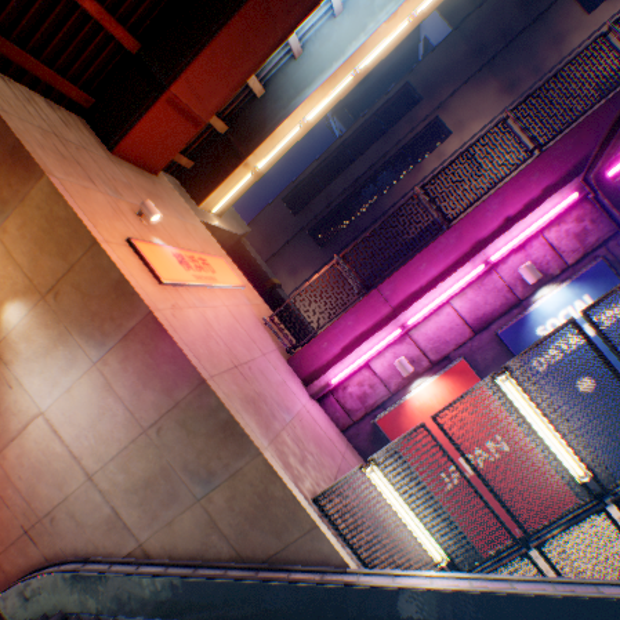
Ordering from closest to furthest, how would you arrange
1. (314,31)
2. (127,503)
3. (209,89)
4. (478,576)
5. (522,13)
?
1. (478,576)
2. (127,503)
3. (209,89)
4. (314,31)
5. (522,13)

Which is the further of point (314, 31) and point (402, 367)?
point (314, 31)

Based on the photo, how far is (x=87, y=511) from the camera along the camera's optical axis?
780cm

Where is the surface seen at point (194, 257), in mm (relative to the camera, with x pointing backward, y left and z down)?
(-10769, 2809, -1219)

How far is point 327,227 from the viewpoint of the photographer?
108ft

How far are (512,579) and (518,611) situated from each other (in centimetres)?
41

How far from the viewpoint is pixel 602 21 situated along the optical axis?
28311 mm

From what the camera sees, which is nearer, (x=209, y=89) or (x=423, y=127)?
(x=209, y=89)

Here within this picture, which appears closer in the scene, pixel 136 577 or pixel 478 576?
pixel 478 576

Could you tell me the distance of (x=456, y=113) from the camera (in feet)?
98.6

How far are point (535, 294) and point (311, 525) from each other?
7095mm

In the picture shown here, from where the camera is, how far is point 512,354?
10169 mm

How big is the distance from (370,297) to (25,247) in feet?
23.8

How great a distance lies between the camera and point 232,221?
66.1ft

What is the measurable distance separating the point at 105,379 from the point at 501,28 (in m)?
32.5

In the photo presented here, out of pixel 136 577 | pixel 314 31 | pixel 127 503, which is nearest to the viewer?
pixel 136 577

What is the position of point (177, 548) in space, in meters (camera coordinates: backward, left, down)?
(-7.46, 2.36, 4.27)

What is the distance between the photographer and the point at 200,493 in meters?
7.33

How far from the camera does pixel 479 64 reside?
29.7 m

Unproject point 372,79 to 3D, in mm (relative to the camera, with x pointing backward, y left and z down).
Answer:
(-55084, -7290, -26920)

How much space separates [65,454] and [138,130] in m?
7.91

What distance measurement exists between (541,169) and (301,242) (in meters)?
23.0

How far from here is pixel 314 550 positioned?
695 centimetres
